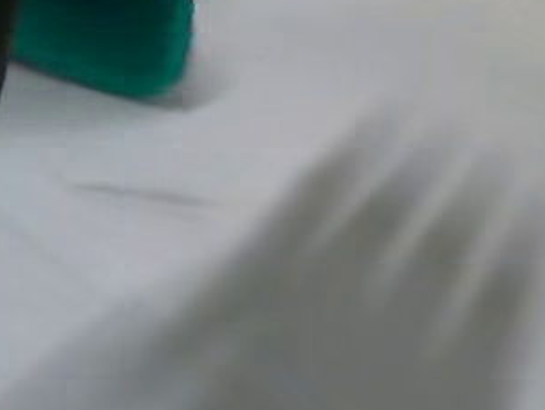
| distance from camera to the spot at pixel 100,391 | 18.2 centimeters |
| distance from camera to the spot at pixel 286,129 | 28.7 centimeters |
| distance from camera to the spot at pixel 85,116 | 25.8 centimeters |
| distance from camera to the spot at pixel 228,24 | 34.0 centimeters |
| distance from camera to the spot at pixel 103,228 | 22.1 centimeters |
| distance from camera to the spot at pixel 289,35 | 35.1 centimeters |
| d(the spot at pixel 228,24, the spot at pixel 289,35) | 3.2 centimeters |
